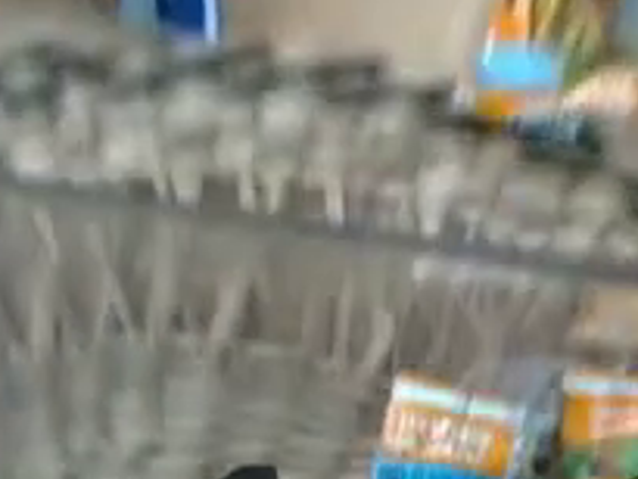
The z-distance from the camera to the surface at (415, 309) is 0.211 meters.
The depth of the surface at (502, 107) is 0.209 meters.
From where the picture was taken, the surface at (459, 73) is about 0.223 meters away.
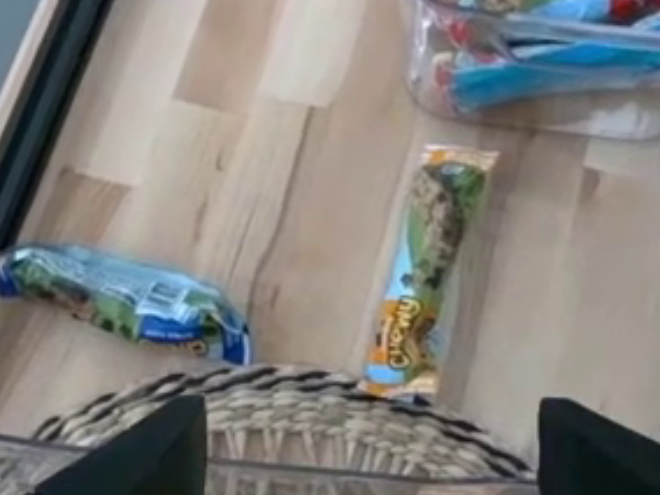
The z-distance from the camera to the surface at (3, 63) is 1.422 meters.
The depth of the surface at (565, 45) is 0.374 meters.
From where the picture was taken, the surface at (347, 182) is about 0.393 meters away.
